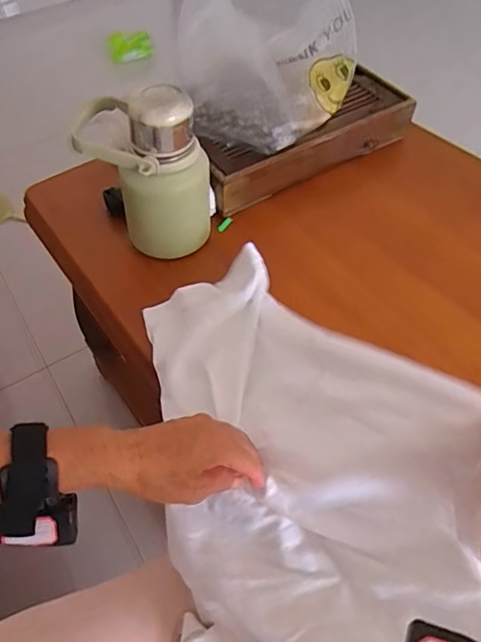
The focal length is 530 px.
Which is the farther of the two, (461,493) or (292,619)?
(292,619)

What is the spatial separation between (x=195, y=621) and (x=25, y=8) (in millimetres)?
2072

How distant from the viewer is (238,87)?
0.671 metres

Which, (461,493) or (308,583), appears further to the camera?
(308,583)

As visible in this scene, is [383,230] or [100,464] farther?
[383,230]

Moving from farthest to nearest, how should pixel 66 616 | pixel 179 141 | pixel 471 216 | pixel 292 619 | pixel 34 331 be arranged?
pixel 34 331 > pixel 471 216 > pixel 179 141 > pixel 66 616 > pixel 292 619

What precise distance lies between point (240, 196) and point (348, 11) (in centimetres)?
27.4

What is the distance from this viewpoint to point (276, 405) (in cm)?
49.3

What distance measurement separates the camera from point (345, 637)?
402 millimetres

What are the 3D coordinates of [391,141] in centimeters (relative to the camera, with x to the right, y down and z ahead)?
(21.3, -25.7, 75.7)

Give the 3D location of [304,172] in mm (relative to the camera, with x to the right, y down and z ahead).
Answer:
(84, -200, 706)

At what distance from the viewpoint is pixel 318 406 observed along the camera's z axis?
46.6cm

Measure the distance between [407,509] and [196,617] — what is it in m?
0.223

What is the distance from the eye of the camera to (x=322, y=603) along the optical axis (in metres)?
0.421

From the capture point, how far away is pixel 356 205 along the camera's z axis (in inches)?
27.10

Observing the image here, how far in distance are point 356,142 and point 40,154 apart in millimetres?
1007

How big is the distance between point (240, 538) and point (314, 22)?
61.5 centimetres

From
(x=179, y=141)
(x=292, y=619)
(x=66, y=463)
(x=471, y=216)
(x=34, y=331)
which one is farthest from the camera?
(x=34, y=331)

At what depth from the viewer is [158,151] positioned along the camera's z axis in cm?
53.2

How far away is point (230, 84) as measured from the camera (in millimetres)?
664

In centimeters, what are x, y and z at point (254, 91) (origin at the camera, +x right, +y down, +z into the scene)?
(1.7, -30.4, 68.3)

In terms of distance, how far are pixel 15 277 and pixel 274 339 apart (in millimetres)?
1108

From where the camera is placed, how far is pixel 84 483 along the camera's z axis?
356mm
